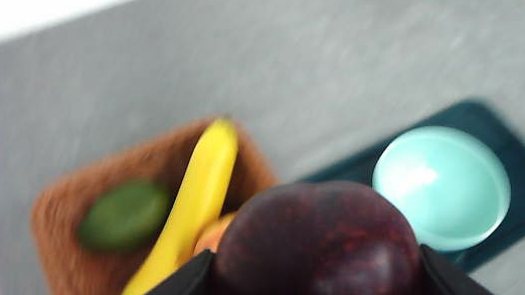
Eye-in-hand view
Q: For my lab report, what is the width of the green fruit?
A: 2 in.
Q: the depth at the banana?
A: 15 in.
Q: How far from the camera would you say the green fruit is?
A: 15 in.
